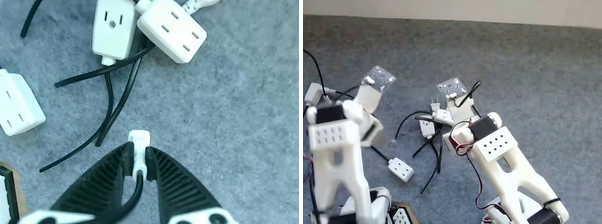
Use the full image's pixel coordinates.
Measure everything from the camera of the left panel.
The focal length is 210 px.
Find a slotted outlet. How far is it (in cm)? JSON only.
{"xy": [173, 30], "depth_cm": 15.9}
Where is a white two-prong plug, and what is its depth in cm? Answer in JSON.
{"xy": [139, 138], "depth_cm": 14.6}
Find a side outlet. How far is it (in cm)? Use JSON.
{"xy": [16, 105], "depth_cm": 17.5}
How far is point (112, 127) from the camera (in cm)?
19.7
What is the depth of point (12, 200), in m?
0.21
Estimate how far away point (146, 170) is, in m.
0.12
